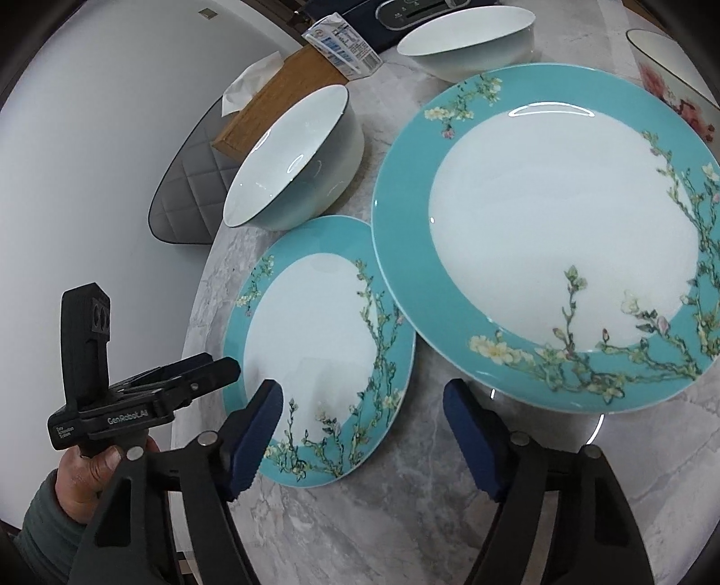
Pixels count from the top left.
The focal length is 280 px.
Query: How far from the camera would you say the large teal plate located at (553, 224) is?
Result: ~110 mm
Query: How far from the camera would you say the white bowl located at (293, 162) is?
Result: ~256 mm
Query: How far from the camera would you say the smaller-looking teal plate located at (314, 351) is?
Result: ~183 mm
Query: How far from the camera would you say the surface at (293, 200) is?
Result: ~176 mm
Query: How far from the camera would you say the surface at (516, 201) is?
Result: ~125 mm
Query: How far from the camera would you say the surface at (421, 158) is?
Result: ~149 mm
